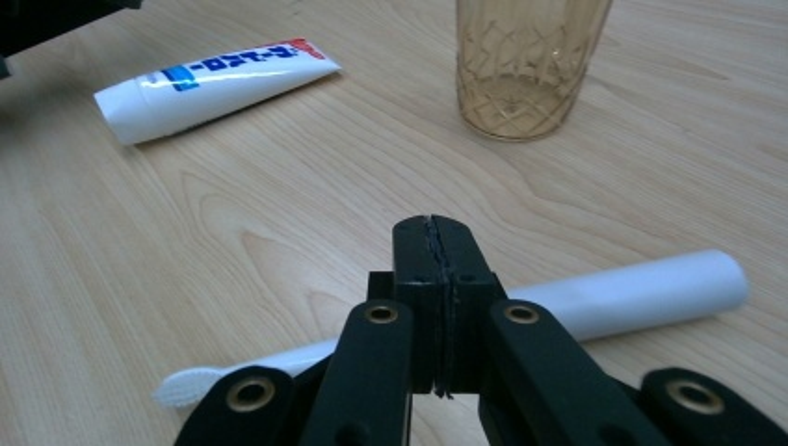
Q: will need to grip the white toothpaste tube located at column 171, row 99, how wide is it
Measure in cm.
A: 3.5 centimetres, roughly.
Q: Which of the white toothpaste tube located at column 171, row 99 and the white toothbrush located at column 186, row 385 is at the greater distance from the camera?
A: The white toothpaste tube is deeper.
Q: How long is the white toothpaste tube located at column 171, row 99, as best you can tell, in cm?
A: Estimated 14.3 centimetres.
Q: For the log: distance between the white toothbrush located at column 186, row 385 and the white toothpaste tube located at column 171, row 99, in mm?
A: My estimate is 176 millimetres.
